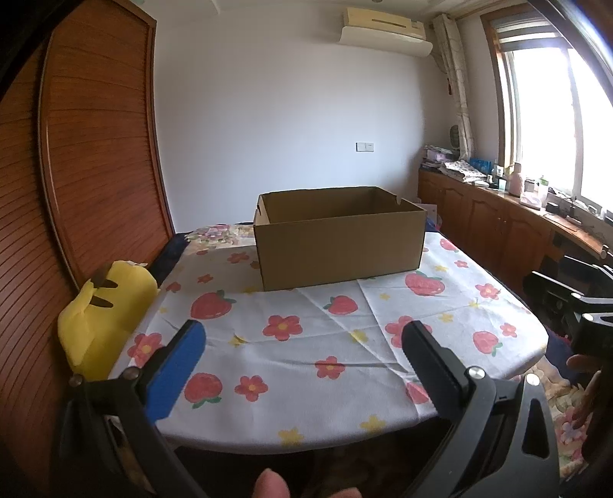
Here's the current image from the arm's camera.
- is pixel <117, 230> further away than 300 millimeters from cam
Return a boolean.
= true
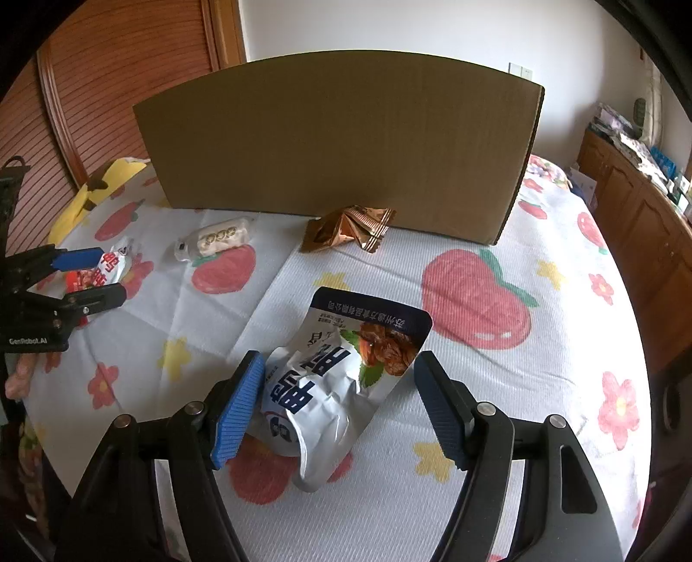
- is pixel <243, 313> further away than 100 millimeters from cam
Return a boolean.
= true
